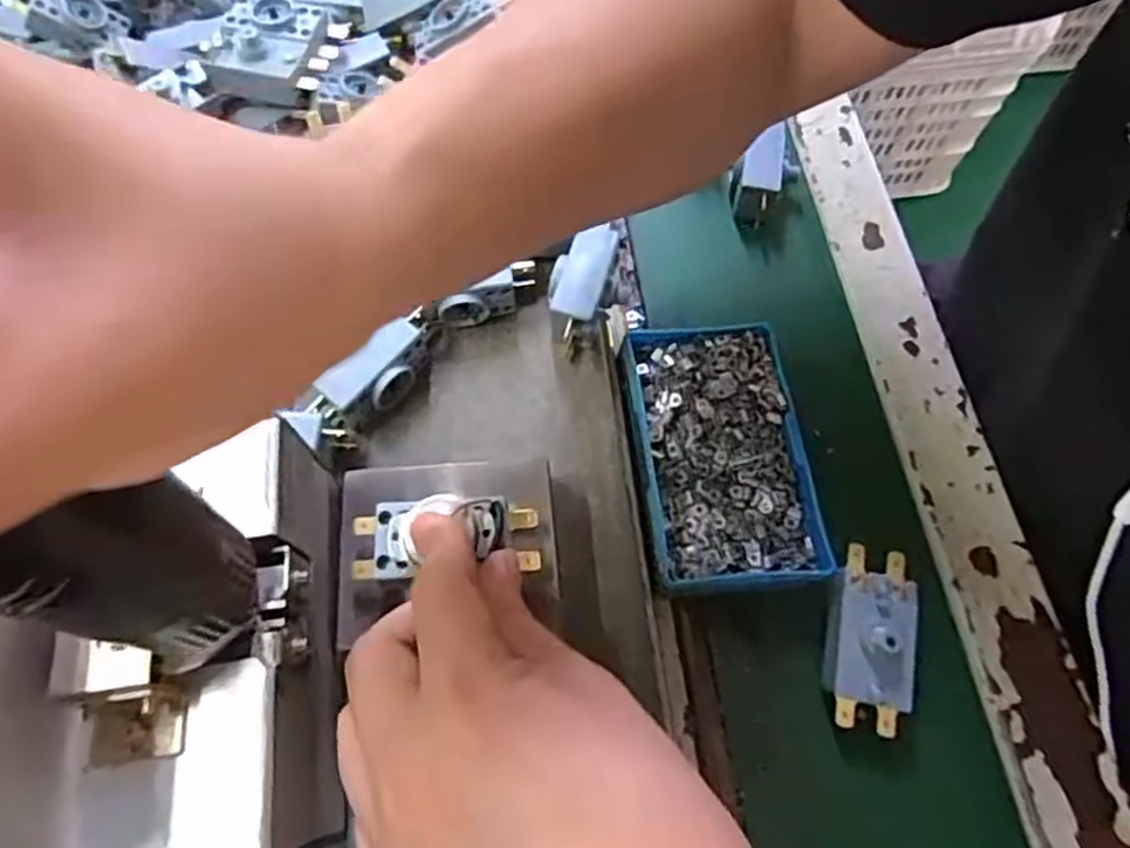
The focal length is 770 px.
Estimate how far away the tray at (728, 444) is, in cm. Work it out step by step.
Opposite edges: (701, 329), (747, 592)
Physical span ≈ 11.7 cm
Span in pixels = √((747 - 701)² + (592 - 329)²) = 267 px
Depth = focal length · physical span / span in pixels = 770 · 11.7 / 267 = 33.7 cm
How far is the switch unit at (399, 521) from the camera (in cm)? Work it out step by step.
Opposite edges: (353, 534), (540, 524)
Physical span ≈ 6.6 cm
Span in pixels = √((540 - 353)² + (534 - 524)²) = 187 px
Depth = focal length · physical span / span in pixels = 770 · 6.6 / 187 = 27.2 cm
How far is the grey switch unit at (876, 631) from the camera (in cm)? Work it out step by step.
Opposite edges: (891, 552), (881, 738)
Physical span ≈ 7.2 cm
Span in pixels = √((891 - 881)² + (738 - 552)²) = 186 px
Depth = focal length · physical span / span in pixels = 770 · 7.2 / 186 = 29.8 cm
